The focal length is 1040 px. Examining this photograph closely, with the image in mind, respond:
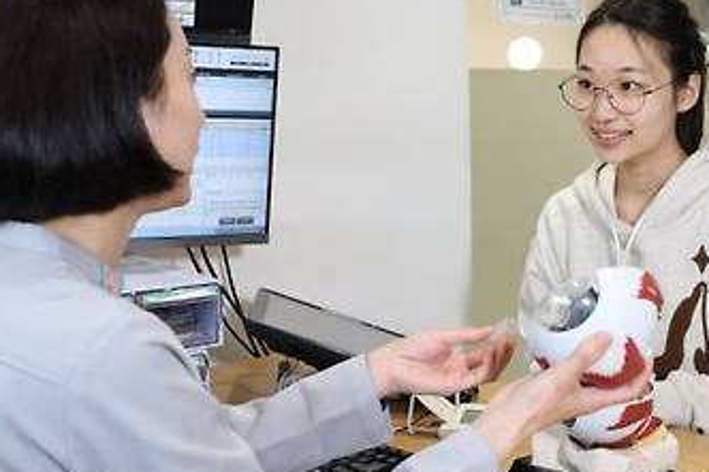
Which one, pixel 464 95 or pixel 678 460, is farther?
pixel 464 95

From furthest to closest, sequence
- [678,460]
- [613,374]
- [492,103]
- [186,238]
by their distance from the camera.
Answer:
[492,103], [186,238], [678,460], [613,374]

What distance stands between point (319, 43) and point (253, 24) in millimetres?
175

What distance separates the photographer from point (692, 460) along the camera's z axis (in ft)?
4.79

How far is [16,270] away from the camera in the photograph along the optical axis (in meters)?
0.94

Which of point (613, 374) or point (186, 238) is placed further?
point (186, 238)

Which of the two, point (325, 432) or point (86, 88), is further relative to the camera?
point (325, 432)

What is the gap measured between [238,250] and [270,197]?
212mm

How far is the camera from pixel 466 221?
2.51 metres

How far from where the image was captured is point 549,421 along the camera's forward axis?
42.7 inches

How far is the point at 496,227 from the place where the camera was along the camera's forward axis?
3733 millimetres

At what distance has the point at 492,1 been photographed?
2694mm

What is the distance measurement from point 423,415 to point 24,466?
3.12 feet

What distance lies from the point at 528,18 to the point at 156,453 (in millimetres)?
2079

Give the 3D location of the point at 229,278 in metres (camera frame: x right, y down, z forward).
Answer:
(-0.25, 0.09, 2.12)

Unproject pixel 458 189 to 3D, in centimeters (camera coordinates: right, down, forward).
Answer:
(25, -11, 248)

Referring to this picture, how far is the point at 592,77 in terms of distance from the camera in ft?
6.24

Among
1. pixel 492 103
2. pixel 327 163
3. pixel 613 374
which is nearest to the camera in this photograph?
pixel 613 374

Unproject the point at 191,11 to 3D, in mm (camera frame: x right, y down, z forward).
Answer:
(-301, -414, 1903)

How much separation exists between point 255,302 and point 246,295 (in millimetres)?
155

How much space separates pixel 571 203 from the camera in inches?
81.4

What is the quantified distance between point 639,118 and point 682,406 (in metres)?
0.54

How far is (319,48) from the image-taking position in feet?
7.24
